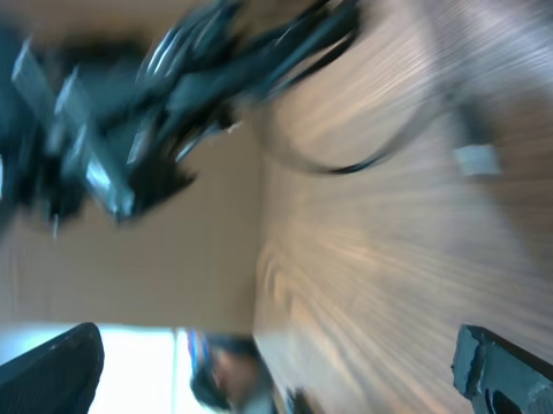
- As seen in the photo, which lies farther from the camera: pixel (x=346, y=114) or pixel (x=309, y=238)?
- Pixel (x=309, y=238)
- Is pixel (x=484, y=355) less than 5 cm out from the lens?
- Nope
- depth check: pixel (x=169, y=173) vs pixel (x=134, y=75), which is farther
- Pixel (x=169, y=173)
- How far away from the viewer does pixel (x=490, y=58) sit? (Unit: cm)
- Around 20.8 cm
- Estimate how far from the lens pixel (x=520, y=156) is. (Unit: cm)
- Around 18.5 cm
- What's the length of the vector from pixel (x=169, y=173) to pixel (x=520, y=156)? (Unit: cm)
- Around 19.2 cm
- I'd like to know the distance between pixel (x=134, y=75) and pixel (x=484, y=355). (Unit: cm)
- Around 16.9 cm
